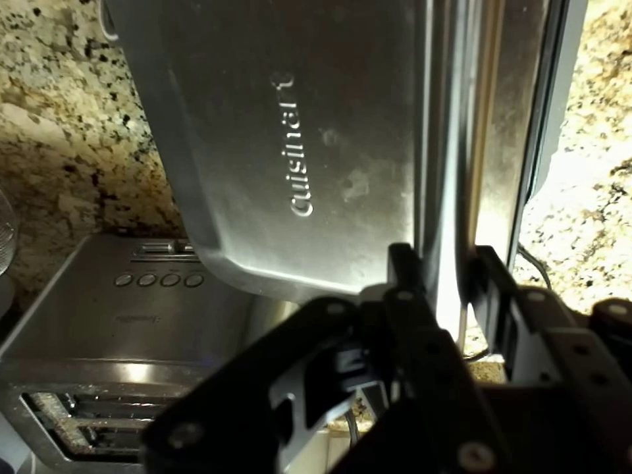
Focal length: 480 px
Of the bar handle near 449,141 and the spot at 574,177, which has the smaller depth? Tell me briefly.
That would be the bar handle near 449,141.
is the camera less than 2 inches away from the spot at 546,307
(Y/N)
N
In the actual world, the bar handle near 449,141 is how far from the spot at 141,193 in inches? Tell me briefly.
It's about 18.3 inches.
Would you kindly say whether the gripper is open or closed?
The gripper is mostly closed, with its fingers around a shiny metal bar.
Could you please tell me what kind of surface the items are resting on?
They are on a speckled stone countertop that looks like granite.
Is the spot at 71,385 or the spot at 141,193 the nearer one? Tell me briefly.
The spot at 71,385 is closest.
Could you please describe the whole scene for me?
A black gripper reaches in from the bottom of the view and holds a shiny metal bar on a silver appliance with a brand name embossed on it. Beside it is a metallic toaster with a row of round buttons. Part of a clear glass object shows at the left edge, and a dark cord is visible on the right.
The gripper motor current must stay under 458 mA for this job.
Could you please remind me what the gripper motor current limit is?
458 mA
